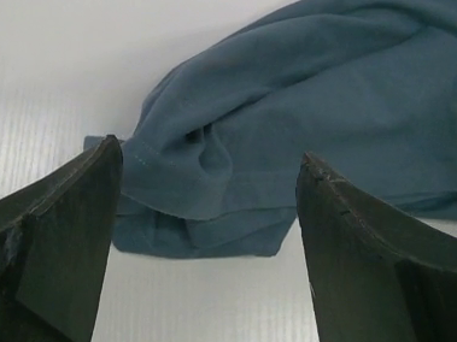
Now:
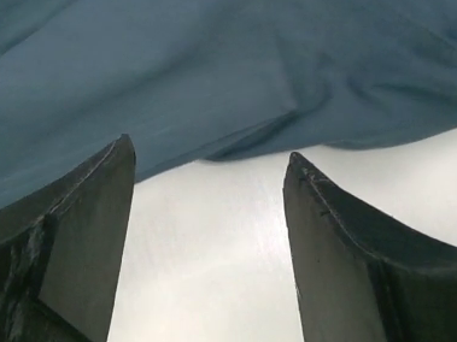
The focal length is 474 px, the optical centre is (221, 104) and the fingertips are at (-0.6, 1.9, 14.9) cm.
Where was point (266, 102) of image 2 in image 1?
[447, 178]
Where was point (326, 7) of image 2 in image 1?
out of view
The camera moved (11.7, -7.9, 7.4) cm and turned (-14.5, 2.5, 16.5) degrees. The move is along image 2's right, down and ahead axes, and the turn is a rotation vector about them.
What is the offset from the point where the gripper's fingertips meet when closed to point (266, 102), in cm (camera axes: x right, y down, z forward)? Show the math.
In image 1: (447, 178)
Lens distortion: small
Without the rotation = (447, 178) rotated by (14.5, -2.5, -16.5) degrees = (419, -5)
Parallax in x = 419 − 266 = 153 px
Pixels from centre = 419 − 221 = 198 px
Depth = (focal length × move right − pixels from centre × move ahead) ÷ parallax = (474 × 11.7 − 198 × 7.4) ÷ 153 = (5545.8 − 1465.2) ÷ 153 = 4080.6 ÷ 153 = 26.7 cm
Right of the camera = (x − centre x) × depth ÷ focal length = (266 − 221) × 26.7 ÷ 474 = 2.5 cm
Down from the camera = (y − centre y) × depth ÷ focal length = (102 − 104) × 26.7 ÷ 474 = -0.1 cm
Offset = (right, down, depth) − fingertips = (2.5, -0.1, 26.7) − (-0.6, 1.9, 14.9) = (3.1, -2.0, 11.8) cm
Between the fingers? no
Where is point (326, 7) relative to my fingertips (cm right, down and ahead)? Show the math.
In image 1: out of view, so can't triangulate
Estimated depth ≈ 28.3 cm
Right of the camera = (x − centre x) × depth ÷ focal length = (326 − 221) × 28.3 ÷ 474 = 6.3 cm
Down from the camera = (y − centre y) × depth ÷ focal length = (7 − 104) × 28.3 ÷ 474 = -5.8 cm
Offset = (right, down, depth) − fingertips = (6.3, -5.8, 28.3) − (-0.6, 1.9, 14.9) = (6.9, -7.7, 13.4) cm
Between the fingers? no
